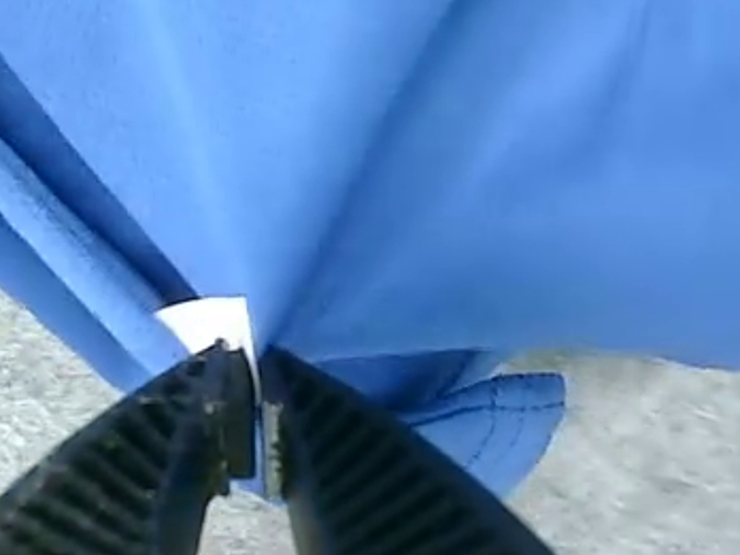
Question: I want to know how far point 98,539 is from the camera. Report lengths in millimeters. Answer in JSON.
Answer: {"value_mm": 94}

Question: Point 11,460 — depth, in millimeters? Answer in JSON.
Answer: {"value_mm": 232}

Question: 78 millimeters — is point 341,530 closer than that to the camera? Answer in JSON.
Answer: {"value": false}

